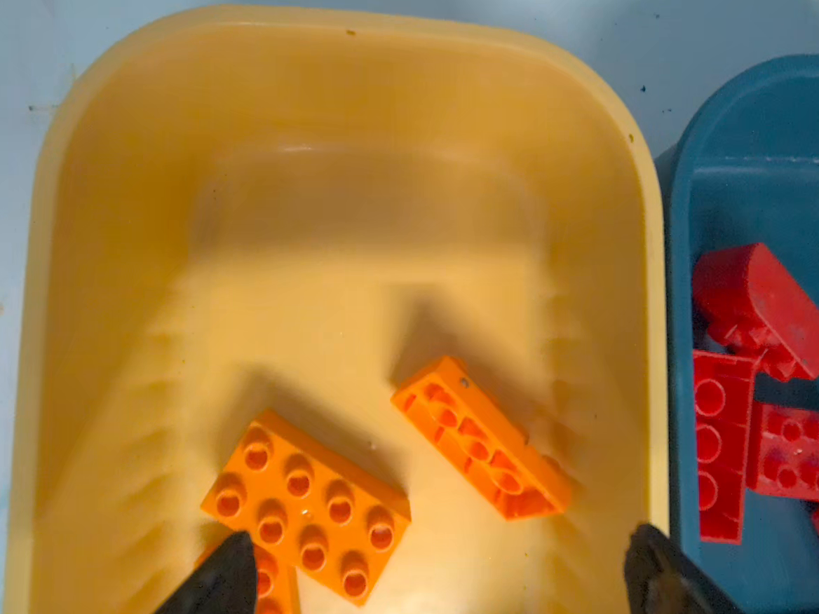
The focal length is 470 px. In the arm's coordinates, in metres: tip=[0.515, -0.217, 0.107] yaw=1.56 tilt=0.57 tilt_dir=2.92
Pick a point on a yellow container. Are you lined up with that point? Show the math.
Yellow container: pixel (333, 197)
Where the gripper would land: (404, 434)
Gap right in the image ≈ -0.028 m
Gap up in the image ≈ 0.086 m
Image right, in the arm's axes = (cos(yaw), sin(yaw)) = (cos(1.56), sin(1.56)) = (0.011, 1.000)
Image up, in the arm's axes = (-sin(yaw), cos(yaw)) = (-1.000, 0.011)
Move = gap right × image right + gap up × image up = -0.028 × (0.011, 1.000) + 0.086 × (-1.000, 0.011) = (-0.086, -0.027) m
Target = tip + move = (0.515, -0.217) + (-0.086, -0.027) = (0.429, -0.244) m
Length of the move = √((-0.086)² + (-0.027)²) = 0.090 m
Lined up (within 0.02 m)? 0.090 ≥ 0.02, so no
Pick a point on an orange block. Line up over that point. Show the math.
Orange block: pixel (450, 410)
Where the gripper would land: (404, 434)
Gap right in the image ≈ 0.015 m
Gap up in the image ≈ 0.012 m
Image right, in the arm's axes = (cos(yaw), sin(yaw)) = (cos(1.56), sin(1.56)) = (0.011, 1.000)
Image up, in the arm's axes = (-sin(yaw), cos(yaw)) = (-1.000, 0.011)
Move = gap right × image right + gap up × image up = 0.015 × (0.011, 1.000) + 0.012 × (-1.000, 0.011) = (-0.012, 0.015) m
Target = tip + move = (0.515, -0.217) + (-0.012, 0.015) = (0.503, -0.202) m
Length of the move = √((-0.012)² + 0.015²) = 0.019 m
Lined up to begin with (within 0.02 m)? 0.019 < 0.02, so yes
